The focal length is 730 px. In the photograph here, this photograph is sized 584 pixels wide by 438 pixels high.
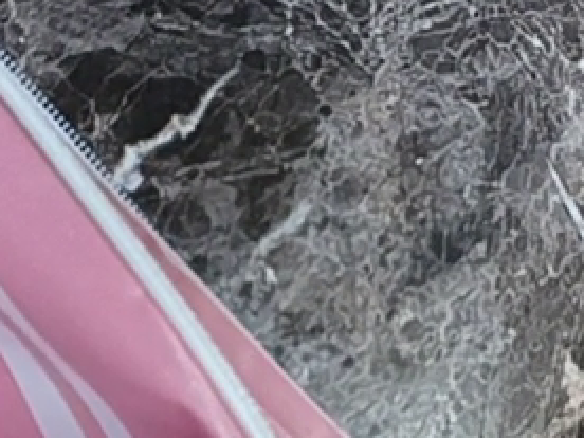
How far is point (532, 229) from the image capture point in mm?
192

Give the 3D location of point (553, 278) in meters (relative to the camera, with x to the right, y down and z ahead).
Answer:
(0.072, 0.016, 0.192)

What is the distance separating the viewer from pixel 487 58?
7.84 inches

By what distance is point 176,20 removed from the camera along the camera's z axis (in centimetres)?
16.1

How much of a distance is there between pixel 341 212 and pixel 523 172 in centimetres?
6.0

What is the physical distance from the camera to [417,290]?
0.565 ft

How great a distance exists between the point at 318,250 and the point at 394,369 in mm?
33

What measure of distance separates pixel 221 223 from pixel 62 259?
36 millimetres

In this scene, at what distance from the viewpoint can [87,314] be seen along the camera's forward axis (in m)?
0.134

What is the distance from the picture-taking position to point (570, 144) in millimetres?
206

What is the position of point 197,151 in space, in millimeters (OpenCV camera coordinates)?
(-20, -15, 157)

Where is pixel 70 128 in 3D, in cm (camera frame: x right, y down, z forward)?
(-4.6, -1.9, 14.6)

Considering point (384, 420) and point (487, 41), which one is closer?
point (384, 420)

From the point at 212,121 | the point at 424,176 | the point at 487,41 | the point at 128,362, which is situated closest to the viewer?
the point at 128,362

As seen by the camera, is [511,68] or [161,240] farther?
[511,68]

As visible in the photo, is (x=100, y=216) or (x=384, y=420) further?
(x=384, y=420)

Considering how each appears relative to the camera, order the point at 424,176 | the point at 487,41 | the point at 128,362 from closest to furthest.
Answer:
1. the point at 128,362
2. the point at 424,176
3. the point at 487,41

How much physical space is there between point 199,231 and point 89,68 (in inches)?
1.67

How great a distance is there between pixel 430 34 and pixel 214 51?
6.3cm

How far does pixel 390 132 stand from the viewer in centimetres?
17.9

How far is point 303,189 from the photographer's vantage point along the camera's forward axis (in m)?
0.165

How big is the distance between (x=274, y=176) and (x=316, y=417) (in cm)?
5.4

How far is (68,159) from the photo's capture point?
142 mm
